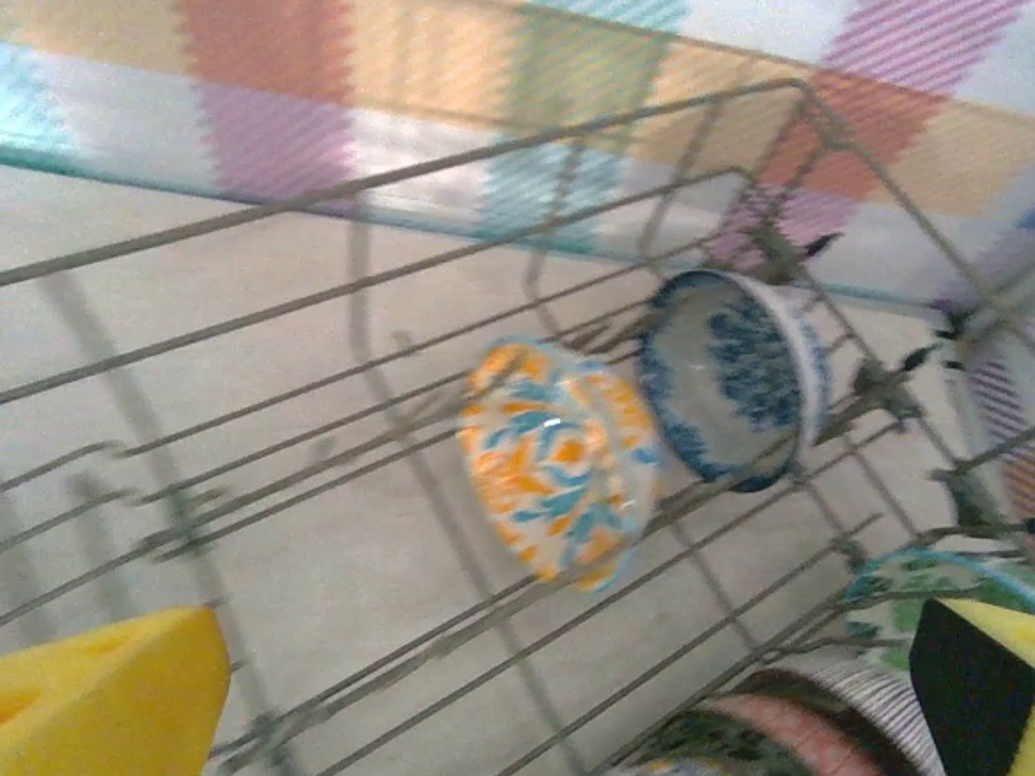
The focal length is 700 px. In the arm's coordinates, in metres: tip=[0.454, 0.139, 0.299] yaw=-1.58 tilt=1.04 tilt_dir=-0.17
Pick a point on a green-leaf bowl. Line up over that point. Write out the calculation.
Green-leaf bowl: at (940, 578)
Going straight down, the gripper lands at: (414, 762)
Offset right in the picture ≈ 0.234 m
Offset up in the picture ≈ 0.075 m
Picture right, in the arm's axes = (cos(yaw), sin(yaw)) = (cos(-1.58), sin(-1.58)) = (-0.009, -1.000)
Picture up, in the arm's axes = (-sin(yaw), cos(yaw)) = (1.000, -0.009)
Move = offset right * picture right + offset up * picture up = 0.234 * (-0.009, -1.000) + 0.075 * (1.000, -0.009) = (0.073, -0.235) m
Target = tip + move = (0.454, 0.139) + (0.073, -0.235) = (0.527, -0.096) m
Distance to move = sqrt(0.073^2 + (-0.235)^2) = 0.246 m
Lined up before moving (within 0.02 m)? 0.246 >= 0.02, so no
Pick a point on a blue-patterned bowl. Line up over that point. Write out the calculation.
Blue-patterned bowl: at (736, 376)
Going straight down, the gripper lands at: (414, 762)
Offset right in the picture ≈ 0.151 m
Offset up in the picture ≈ 0.187 m
Picture right, in the arm's axes = (cos(yaw), sin(yaw)) = (cos(-1.58), sin(-1.58)) = (-0.009, -1.000)
Picture up, in the arm's axes = (-sin(yaw), cos(yaw)) = (1.000, -0.009)
Move = offset right * picture right + offset up * picture up = 0.151 * (-0.009, -1.000) + 0.187 * (1.000, -0.009) = (0.186, -0.153) m
Target = tip + move = (0.454, 0.139) + (0.186, -0.153) = (0.640, -0.014) m
Distance to move = sqrt(0.186^2 + (-0.153)^2) = 0.241 m
Lined up before moving (within 0.02 m)? 0.241 >= 0.02, so no
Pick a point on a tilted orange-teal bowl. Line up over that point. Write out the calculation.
Tilted orange-teal bowl: at (559, 465)
Going straight down, the gripper lands at: (414, 762)
Offset right in the picture ≈ 0.055 m
Offset up in the picture ≈ 0.133 m
Picture right, in the arm's axes = (cos(yaw), sin(yaw)) = (cos(-1.58), sin(-1.58)) = (-0.009, -1.000)
Picture up, in the arm's axes = (-sin(yaw), cos(yaw)) = (1.000, -0.009)
Move = offset right * picture right + offset up * picture up = 0.055 * (-0.009, -1.000) + 0.133 * (1.000, -0.009) = (0.133, -0.056) m
Target = tip + move = (0.454, 0.139) + (0.133, -0.056) = (0.587, 0.083) m
Distance to move = sqrt(0.133^2 + (-0.056)^2) = 0.144 m
Lined up before moving (within 0.02 m)? 0.144 >= 0.02, so no
